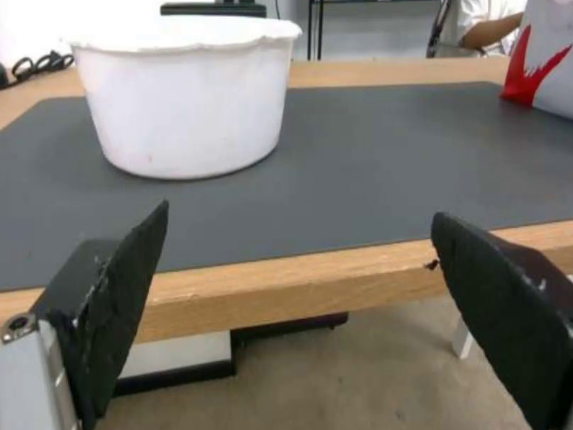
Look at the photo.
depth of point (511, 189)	33.3cm
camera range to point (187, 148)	30.3cm
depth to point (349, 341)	126.8cm
